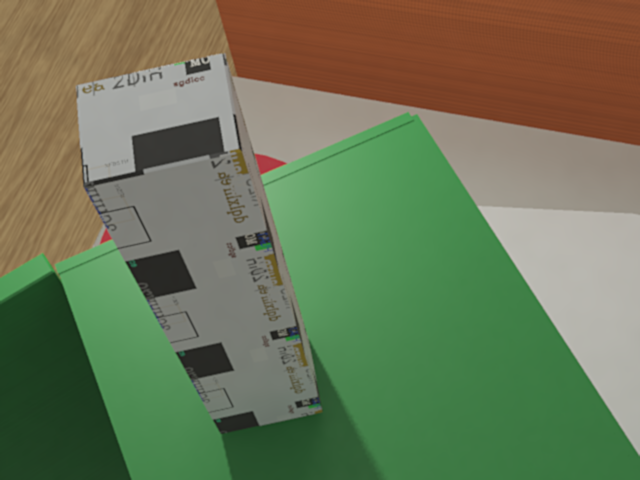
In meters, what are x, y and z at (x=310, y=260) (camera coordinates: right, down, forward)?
(-0.005, 0.010, 0.503)

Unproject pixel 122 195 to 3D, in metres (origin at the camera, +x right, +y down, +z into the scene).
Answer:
(-0.057, -0.013, 0.302)

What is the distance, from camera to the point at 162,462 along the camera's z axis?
45.8 cm

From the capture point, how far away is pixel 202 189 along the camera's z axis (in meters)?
0.31

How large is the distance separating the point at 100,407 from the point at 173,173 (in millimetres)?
371

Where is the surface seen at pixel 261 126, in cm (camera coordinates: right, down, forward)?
(-5.4, -10.4, 95.4)

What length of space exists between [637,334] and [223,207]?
56.5 cm

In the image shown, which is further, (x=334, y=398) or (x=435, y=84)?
(x=435, y=84)

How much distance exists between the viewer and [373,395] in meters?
0.46

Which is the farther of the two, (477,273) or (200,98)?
(477,273)

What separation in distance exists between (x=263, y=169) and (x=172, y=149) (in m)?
0.61

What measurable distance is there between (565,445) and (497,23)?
24.53 inches

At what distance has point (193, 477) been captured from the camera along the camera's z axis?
45.3cm

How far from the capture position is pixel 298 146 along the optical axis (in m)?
0.94

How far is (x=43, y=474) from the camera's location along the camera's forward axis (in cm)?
65.4

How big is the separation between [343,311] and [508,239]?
1.321 ft

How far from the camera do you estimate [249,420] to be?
45.4cm

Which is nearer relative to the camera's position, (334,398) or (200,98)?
(200,98)

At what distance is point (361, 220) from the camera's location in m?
0.51

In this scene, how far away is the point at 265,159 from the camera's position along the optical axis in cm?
90.6

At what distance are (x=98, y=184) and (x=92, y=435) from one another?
1.289ft

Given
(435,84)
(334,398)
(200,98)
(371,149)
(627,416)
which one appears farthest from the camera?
(435,84)

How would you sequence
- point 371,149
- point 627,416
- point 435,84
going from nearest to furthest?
point 371,149 < point 627,416 < point 435,84
